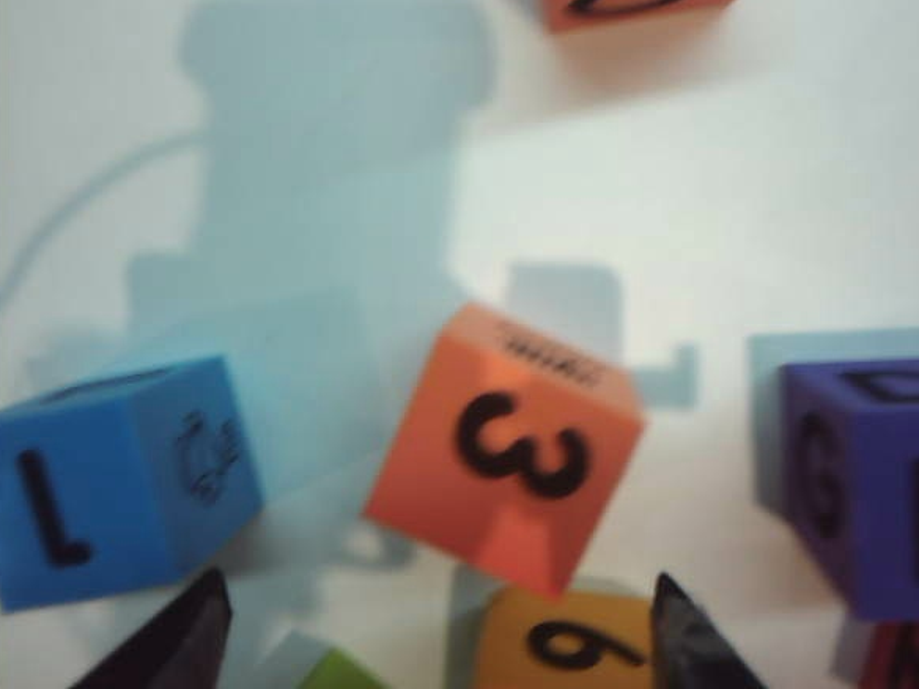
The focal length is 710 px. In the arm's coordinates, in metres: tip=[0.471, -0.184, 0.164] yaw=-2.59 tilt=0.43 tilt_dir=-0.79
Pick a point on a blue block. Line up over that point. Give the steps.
Blue block: at (889, 456)
Spot straight below the gripper: (495, 457)
Gap right in the picture ≈ 0.086 m
Gap up in the picture ≈ 0.005 m
Picture right, in the arm's axes = (cos(yaw), sin(yaw)) = (cos(-2.59), sin(-2.59)) = (-0.852, -0.524)
Picture up, in the arm's axes = (-sin(yaw), cos(yaw)) = (0.524, -0.852)
Move = gap right * picture right + gap up * picture up = 0.086 * (-0.852, -0.524) + 0.005 * (0.524, -0.852) = (-0.071, -0.049) m
Goal = tip + move = (0.471, -0.184) + (-0.071, -0.049) = (0.400, -0.233) m
Length of the move = sqrt((-0.071)^2 + (-0.049)^2) = 0.086 m
Lined up to begin with (within 0.02 m)? 0.086 >= 0.02, so no
